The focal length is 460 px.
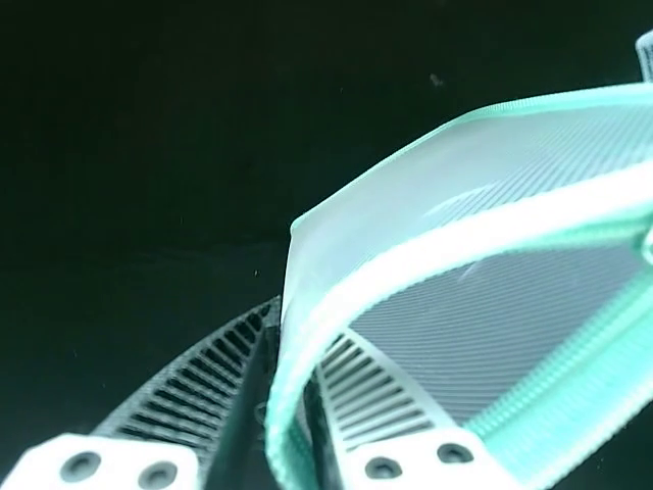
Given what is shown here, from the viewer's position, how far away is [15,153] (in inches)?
13.89

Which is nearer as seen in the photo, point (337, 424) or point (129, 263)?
point (337, 424)

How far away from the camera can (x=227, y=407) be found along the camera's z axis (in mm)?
92

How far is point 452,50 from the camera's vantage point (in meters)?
0.28

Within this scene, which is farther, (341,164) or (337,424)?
(341,164)

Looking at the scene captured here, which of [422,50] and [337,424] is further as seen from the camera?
[422,50]

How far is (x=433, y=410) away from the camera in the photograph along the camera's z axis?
0.09 meters

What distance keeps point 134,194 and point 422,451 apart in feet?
0.96

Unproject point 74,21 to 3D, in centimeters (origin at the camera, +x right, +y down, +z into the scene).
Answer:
(-19.8, -17.2, 36.3)

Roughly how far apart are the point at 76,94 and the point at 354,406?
35.3cm

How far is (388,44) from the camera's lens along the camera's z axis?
0.29m

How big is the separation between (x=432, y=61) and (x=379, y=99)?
0.04 metres

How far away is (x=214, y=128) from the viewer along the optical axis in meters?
0.31

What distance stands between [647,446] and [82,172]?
0.39m

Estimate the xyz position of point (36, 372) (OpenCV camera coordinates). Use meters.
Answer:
(-0.199, 0.090, 0.317)

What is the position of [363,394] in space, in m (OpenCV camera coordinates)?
(0.008, 0.031, 0.093)

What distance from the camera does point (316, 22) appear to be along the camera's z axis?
1.003 feet

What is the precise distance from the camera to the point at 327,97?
0.30 meters

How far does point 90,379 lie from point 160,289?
7.6 centimetres

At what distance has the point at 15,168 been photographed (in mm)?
350

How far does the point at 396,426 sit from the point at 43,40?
1.372 ft
